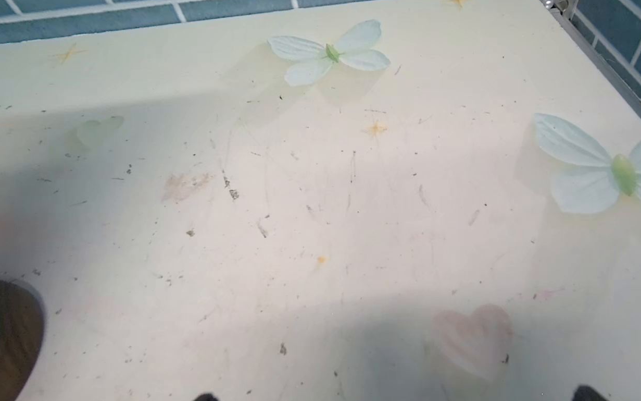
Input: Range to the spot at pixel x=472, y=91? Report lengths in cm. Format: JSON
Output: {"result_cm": 25.6}
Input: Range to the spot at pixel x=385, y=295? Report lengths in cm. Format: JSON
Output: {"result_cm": 17.2}
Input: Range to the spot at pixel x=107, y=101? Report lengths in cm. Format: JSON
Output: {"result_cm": 32.7}
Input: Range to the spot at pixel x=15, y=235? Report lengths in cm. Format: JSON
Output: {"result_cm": 24.8}
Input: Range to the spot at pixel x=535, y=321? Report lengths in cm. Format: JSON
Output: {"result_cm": 14.8}
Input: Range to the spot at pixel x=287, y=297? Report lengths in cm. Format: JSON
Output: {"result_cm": 18.3}
